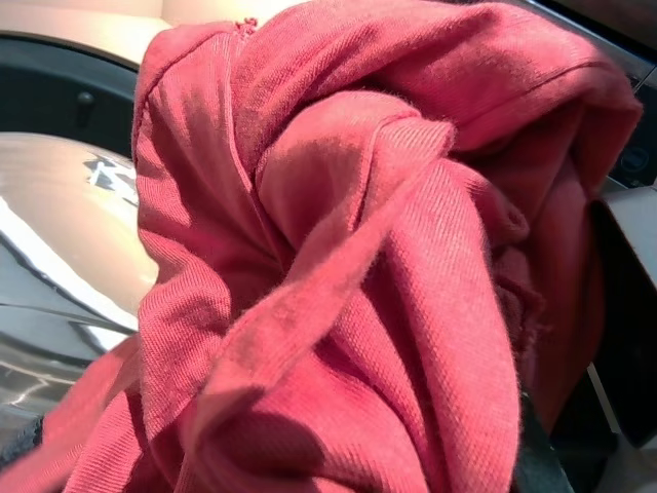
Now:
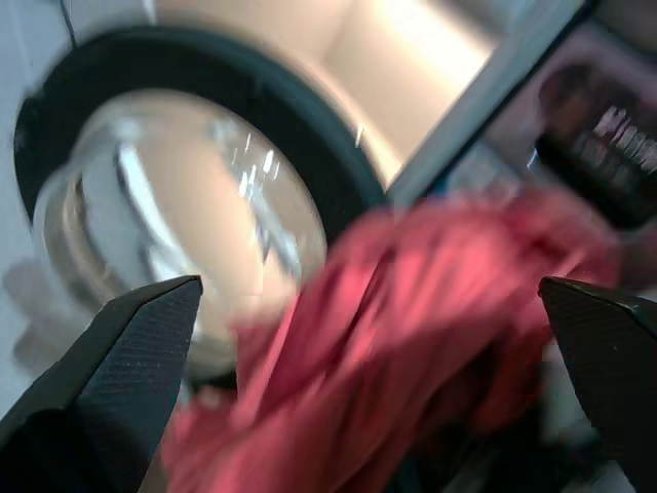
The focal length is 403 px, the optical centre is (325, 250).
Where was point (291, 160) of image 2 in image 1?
hidden
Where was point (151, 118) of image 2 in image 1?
out of view
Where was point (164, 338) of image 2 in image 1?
on the gripper
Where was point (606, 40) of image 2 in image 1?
out of view
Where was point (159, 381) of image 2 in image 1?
on the gripper
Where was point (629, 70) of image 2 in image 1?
out of view
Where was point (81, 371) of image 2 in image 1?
on the gripper
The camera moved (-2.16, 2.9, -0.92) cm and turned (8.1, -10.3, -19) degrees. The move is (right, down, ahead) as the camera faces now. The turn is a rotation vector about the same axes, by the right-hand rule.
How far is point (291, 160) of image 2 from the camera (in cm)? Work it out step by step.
Same point in image 1: hidden, so can't triangulate
Depth: about 32.9 cm
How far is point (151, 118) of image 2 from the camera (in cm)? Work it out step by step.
Same point in image 1: out of view, so can't triangulate
Depth: about 32.8 cm
